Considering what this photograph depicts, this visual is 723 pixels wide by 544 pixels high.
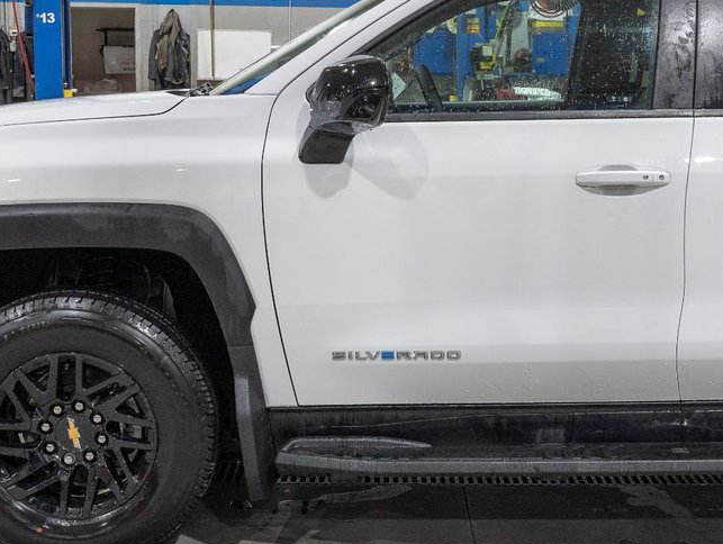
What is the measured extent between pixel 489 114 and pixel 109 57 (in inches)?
454

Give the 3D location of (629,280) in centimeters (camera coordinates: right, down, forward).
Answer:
(69, 2, 272)

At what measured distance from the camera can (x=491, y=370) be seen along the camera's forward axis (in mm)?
2745

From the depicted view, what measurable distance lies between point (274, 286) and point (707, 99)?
1234 millimetres

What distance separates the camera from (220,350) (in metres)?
3.06

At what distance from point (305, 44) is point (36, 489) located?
1467 millimetres

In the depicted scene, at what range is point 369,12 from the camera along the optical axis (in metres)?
2.81

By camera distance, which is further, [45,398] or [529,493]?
[529,493]

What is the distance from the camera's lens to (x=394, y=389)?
2756 mm

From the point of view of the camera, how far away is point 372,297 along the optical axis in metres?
2.70

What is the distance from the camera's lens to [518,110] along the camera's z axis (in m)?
2.74

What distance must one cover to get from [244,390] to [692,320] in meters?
1.18

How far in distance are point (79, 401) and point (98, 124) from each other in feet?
2.46

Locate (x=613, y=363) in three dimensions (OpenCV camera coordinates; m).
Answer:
(0.66, 0.24, 2.75)

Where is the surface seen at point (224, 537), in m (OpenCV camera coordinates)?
(-0.42, 0.82, 3.19)

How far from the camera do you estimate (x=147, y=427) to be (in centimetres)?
278

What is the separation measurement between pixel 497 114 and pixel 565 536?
133 cm

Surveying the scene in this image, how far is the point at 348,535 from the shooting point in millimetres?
3216

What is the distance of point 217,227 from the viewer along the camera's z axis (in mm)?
2677

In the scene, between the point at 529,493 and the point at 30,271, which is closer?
the point at 30,271
